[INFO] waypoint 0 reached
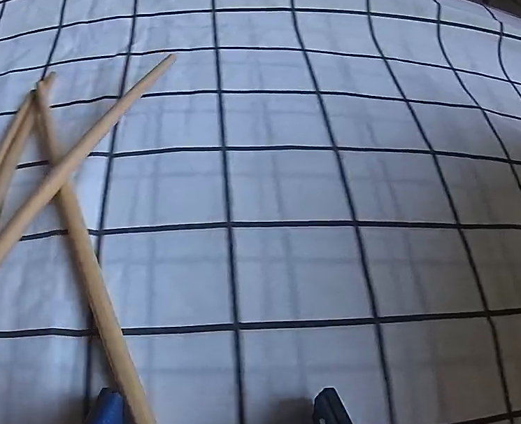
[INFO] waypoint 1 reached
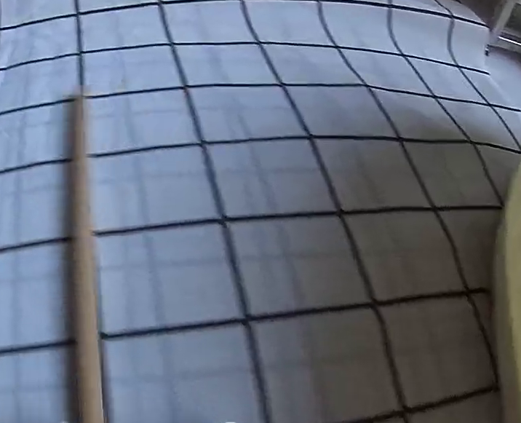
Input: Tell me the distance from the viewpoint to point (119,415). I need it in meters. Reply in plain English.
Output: The photo places point (119,415) at a depth of 0.114 m.
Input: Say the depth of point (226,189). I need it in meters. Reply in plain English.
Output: The distance from the camera to point (226,189) is 0.171 m.
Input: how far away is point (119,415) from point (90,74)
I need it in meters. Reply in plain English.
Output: The 3D distance between point (90,74) and point (119,415) comes to 0.162 m.
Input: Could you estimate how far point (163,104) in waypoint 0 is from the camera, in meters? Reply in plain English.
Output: Along the camera's viewing axis, point (163,104) in waypoint 0 is 0.193 m out.
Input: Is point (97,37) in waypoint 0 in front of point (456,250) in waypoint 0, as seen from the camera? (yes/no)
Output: No.
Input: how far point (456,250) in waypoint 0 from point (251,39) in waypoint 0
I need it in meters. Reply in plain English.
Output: The segment joining point (456,250) in waypoint 0 and point (251,39) in waypoint 0 has a length of 0.155 m.
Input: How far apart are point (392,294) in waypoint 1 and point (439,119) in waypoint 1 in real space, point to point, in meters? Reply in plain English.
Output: distance from point (392,294) in waypoint 1 to point (439,119) in waypoint 1 is roughly 0.120 m
